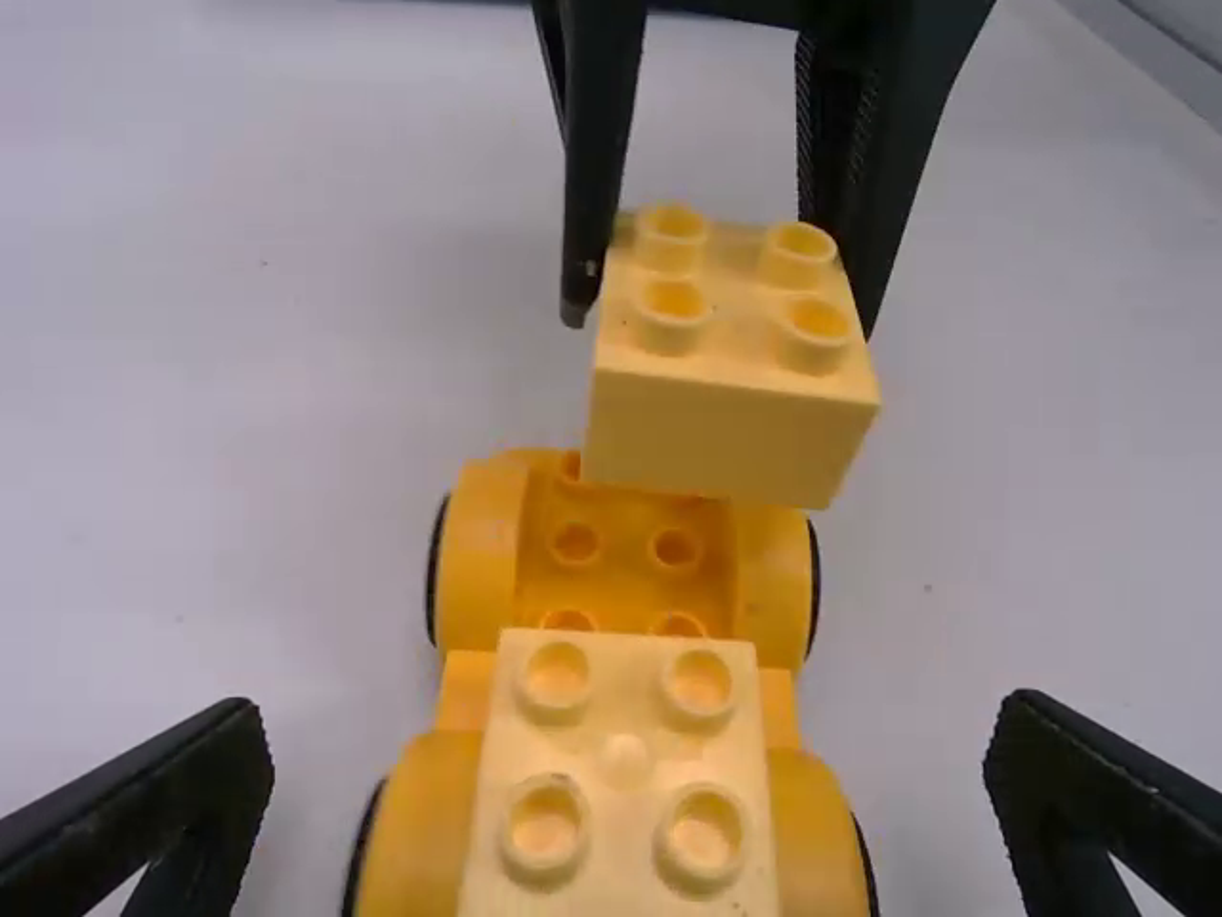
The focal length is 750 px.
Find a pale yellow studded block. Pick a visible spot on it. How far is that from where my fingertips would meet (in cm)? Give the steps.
Where the fingertips would meet: at (631, 736), depth ~ 9.5 cm
Pale yellow studded block: at (625, 807), depth ~ 7.9 cm
Forward = object depth - fingertip depth = 7.9 - 9.5 = -1.6 cm
Right of the fingertips ~ -0.1 cm
Down from the fingertips ~ 0.2 cm
Distance = sqrt(forward**2 + right**2 + down**2) = sqrt((-1.6)**2 + (-0.1)**2 + 0.2**2) = 1.6 cm
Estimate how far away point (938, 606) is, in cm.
14.6
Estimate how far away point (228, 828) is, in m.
0.086
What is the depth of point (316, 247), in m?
0.213
